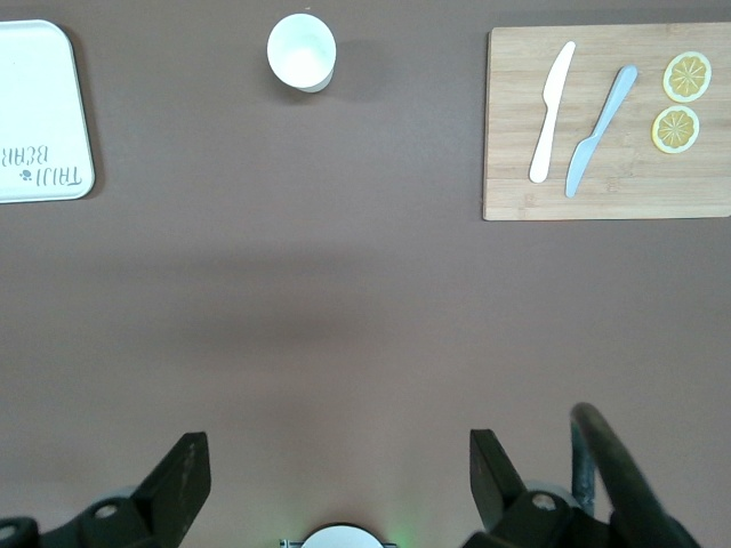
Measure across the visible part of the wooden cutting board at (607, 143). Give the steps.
True size: about 24.0 cm
Edge pixels: (606, 26), (609, 218)
Size in pixels = sqrt((609 - 606)^2 + (218 - 26)^2) = 192 px
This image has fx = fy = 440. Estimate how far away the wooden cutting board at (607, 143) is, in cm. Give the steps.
Distance = focal length * true size / size in pixels = 440 * 24.0 / 192 = 55.0 cm
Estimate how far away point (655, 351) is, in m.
0.637
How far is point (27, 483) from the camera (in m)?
0.690
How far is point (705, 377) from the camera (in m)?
0.644
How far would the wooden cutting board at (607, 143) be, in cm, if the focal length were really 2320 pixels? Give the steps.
Distance = focal length * true size / size in pixels = 2320 * 24.0 / 192 = 290.0 cm
